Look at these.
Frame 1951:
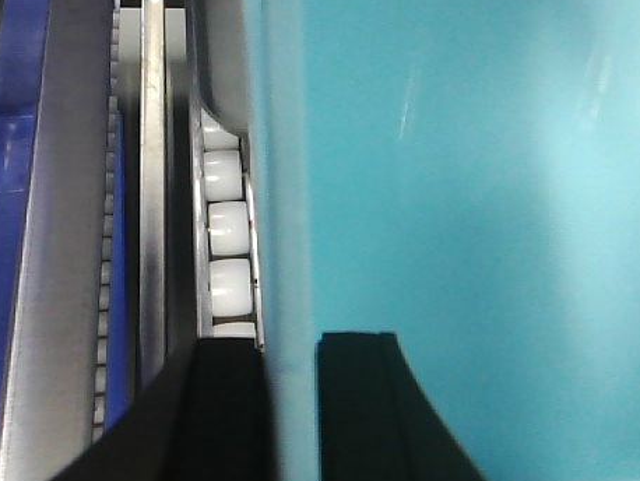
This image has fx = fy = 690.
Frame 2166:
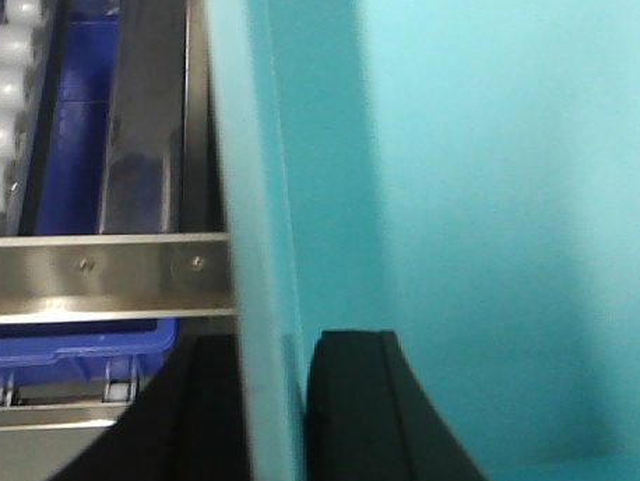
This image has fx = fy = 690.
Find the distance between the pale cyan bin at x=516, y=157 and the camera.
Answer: Approx. 211mm
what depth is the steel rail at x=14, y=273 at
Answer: Approx. 343mm
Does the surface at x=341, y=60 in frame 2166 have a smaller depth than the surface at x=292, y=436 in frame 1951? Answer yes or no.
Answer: No
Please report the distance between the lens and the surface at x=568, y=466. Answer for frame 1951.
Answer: Approx. 225mm
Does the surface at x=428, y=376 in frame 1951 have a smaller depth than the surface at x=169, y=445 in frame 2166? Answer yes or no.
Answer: No
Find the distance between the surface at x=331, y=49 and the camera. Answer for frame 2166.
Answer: Approx. 205mm
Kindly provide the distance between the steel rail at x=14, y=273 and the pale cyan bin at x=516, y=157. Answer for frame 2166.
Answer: Approx. 254mm
